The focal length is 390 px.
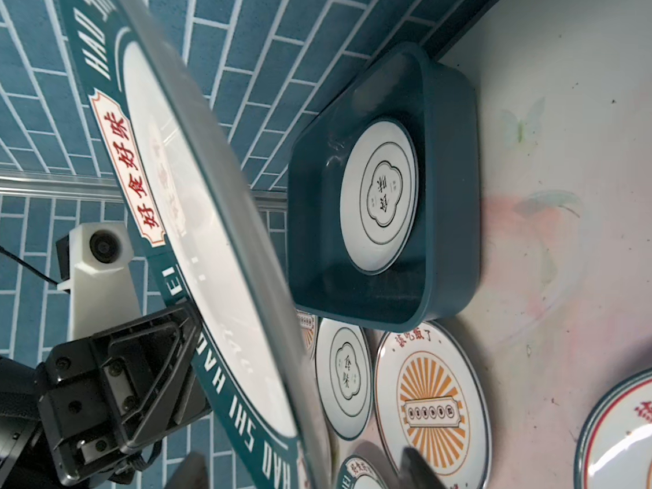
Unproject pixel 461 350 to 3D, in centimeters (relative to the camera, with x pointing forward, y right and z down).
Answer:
(36.9, 12.2, 9.1)

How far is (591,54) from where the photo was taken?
28.9cm

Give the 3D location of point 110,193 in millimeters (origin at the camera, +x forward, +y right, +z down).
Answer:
(718, -415, -90)

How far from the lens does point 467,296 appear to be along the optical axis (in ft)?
1.176

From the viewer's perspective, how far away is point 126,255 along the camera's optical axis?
24.2 cm

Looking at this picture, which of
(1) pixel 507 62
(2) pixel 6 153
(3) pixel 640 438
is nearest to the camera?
(3) pixel 640 438

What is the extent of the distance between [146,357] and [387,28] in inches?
14.99

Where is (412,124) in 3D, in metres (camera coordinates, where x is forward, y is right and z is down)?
(0.427, 0.090, -0.119)

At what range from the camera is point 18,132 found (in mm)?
537

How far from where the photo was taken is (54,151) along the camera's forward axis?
1.973 feet

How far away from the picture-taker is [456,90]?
1.197 ft

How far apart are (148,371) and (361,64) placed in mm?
401

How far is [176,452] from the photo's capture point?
680 mm

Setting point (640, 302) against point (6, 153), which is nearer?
point (640, 302)

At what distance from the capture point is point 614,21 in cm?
27.7

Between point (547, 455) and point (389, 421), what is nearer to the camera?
point (547, 455)

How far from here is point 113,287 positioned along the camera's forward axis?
0.234 m

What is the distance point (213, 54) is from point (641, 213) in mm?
404

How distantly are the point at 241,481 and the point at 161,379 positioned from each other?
64.1 cm

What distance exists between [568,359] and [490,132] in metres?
0.186

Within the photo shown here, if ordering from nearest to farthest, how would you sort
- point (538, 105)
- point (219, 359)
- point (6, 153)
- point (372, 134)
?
point (219, 359) → point (538, 105) → point (372, 134) → point (6, 153)

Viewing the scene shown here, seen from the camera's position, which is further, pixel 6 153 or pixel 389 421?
pixel 6 153

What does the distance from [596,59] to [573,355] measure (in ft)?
0.637
